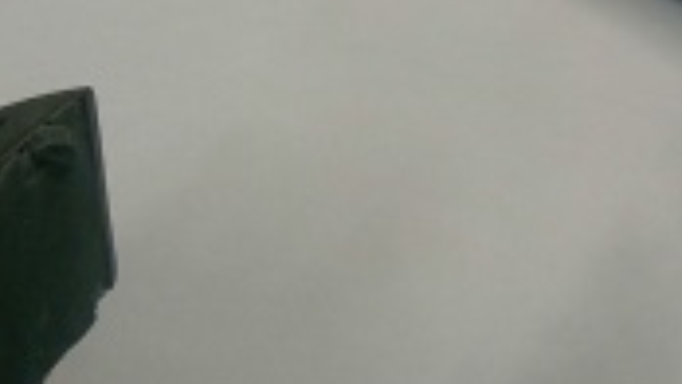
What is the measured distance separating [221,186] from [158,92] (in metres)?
0.031

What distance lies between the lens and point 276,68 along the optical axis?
0.208 m

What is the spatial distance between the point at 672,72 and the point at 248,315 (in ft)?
0.393

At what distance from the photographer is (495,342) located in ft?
0.559

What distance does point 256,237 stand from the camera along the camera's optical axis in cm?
18.4

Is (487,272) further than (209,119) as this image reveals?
No

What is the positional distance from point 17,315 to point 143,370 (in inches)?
3.67

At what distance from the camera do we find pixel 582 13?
0.218 m

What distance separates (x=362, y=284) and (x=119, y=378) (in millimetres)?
49

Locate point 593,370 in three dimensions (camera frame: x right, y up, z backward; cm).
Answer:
(5.0, -3.5, -16.7)

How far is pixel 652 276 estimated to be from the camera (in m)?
0.177

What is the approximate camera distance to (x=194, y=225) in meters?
0.185

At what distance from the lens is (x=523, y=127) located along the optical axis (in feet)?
0.651

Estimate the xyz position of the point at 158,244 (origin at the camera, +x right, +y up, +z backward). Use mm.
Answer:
(-37, -10, -183)

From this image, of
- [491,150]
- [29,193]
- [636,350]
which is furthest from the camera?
[491,150]

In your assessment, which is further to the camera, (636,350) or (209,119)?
(209,119)

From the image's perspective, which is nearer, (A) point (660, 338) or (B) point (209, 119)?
(A) point (660, 338)

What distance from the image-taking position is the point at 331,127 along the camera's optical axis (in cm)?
19.9

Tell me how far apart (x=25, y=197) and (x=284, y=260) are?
10.4 centimetres

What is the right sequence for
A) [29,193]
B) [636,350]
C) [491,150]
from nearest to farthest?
[29,193]
[636,350]
[491,150]

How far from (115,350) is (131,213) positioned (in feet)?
0.098

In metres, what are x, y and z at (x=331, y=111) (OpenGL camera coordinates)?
(-0.002, 0.019, -0.201)

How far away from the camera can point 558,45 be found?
0.695ft
